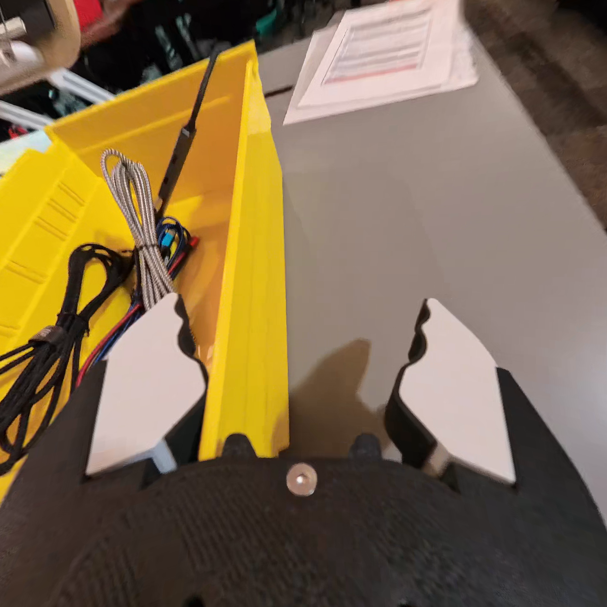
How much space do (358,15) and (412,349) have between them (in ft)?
1.966

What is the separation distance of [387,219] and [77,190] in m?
0.293

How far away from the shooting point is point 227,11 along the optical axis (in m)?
1.531

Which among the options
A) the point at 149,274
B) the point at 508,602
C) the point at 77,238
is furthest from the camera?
the point at 77,238

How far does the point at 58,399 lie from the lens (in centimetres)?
16.3

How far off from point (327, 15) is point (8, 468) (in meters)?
3.818

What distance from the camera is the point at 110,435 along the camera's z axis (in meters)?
0.061

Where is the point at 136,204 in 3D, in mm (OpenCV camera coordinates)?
(-178, -105, 272)

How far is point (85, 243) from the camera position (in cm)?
23.4

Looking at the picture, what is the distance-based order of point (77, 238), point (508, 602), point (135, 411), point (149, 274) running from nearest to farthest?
1. point (508, 602)
2. point (135, 411)
3. point (149, 274)
4. point (77, 238)

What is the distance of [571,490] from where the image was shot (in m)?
0.053

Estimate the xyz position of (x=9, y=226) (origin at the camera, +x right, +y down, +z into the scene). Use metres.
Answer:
(-0.224, -0.059, 0.194)

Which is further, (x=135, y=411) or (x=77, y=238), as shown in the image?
(x=77, y=238)

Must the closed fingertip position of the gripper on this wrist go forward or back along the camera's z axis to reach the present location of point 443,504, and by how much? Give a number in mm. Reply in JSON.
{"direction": "back", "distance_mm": 98}

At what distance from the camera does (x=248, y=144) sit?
0.132 m

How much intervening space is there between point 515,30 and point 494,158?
2.353m

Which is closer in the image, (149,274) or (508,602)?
(508,602)

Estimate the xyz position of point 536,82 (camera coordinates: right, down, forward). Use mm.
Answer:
(1187, -1129, 1299)

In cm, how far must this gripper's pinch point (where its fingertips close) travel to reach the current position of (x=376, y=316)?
6.0

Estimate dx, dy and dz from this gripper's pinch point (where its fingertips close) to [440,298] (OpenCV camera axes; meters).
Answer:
(0.091, 0.004, 0.023)

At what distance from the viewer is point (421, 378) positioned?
0.078 meters

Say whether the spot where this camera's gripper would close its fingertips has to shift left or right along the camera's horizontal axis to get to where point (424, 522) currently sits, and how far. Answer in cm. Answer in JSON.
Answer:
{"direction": "right", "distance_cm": 2.2}

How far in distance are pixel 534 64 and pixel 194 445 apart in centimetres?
224.3

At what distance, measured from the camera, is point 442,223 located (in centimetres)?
19.6

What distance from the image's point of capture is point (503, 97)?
0.245m

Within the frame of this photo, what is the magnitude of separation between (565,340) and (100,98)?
574 millimetres
